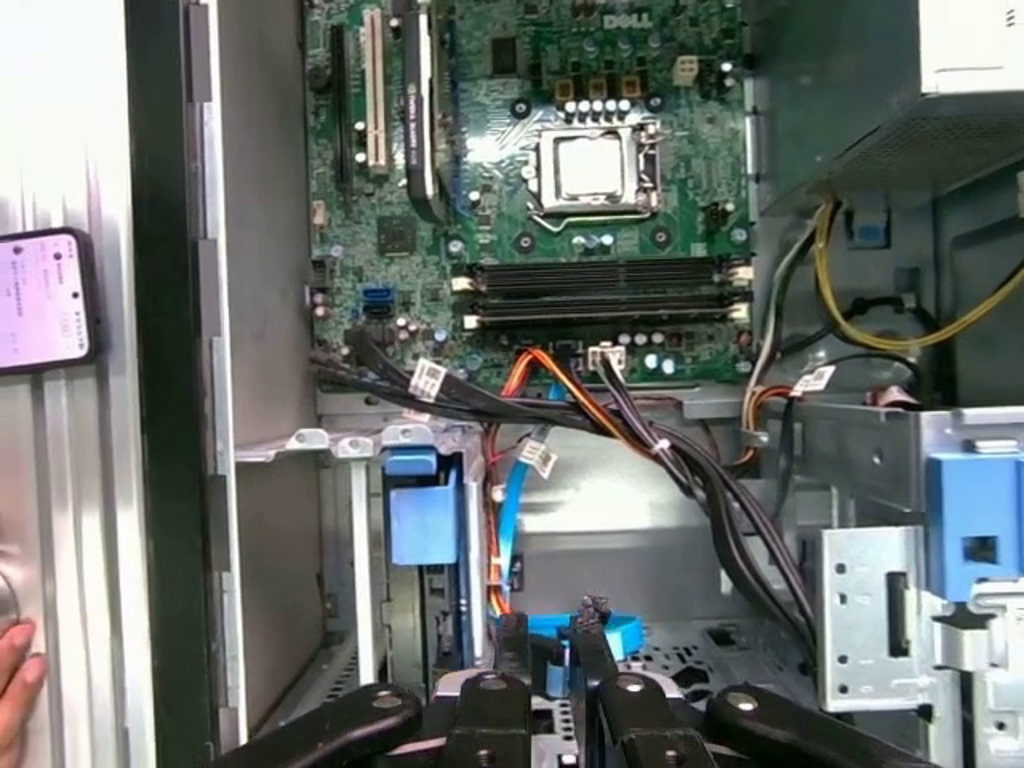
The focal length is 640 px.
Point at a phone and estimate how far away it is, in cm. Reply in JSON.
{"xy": [48, 279], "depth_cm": 36.2}
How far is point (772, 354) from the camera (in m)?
0.343
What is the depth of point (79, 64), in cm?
37.3
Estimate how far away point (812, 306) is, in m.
0.357
